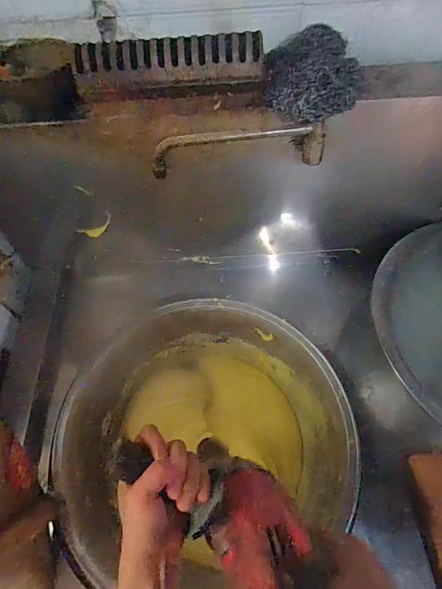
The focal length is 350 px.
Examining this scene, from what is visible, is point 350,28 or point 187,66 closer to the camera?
point 187,66

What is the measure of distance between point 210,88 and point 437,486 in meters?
0.71

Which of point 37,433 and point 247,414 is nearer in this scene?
point 37,433

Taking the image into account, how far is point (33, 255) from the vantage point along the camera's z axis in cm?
75.2

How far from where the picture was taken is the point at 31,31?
0.52 meters

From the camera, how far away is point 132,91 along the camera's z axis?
1.508 ft

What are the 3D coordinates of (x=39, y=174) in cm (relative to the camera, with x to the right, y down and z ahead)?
(-37.0, -24.4, 71.0)

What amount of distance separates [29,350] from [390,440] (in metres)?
0.71

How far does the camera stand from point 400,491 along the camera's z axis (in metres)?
0.58

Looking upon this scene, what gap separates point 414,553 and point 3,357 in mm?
787

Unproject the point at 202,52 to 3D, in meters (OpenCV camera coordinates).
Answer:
(-0.024, -0.303, 0.437)

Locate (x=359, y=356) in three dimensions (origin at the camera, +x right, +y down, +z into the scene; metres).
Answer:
(0.287, 0.129, 0.721)

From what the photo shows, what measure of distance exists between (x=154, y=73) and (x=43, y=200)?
1.363 ft

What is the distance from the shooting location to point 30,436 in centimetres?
61.4

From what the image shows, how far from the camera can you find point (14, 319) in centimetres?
73.2

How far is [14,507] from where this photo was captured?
494 millimetres

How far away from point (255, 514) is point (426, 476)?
1.294 ft

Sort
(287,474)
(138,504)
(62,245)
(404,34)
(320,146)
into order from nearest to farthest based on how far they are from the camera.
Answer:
(138,504) → (320,146) → (404,34) → (287,474) → (62,245)

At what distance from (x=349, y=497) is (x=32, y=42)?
0.86 meters

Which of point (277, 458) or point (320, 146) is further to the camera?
point (277, 458)

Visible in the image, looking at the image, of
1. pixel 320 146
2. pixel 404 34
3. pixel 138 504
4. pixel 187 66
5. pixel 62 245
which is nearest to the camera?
pixel 138 504

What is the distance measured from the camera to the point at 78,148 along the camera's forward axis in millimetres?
719

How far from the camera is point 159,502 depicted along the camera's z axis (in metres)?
0.33
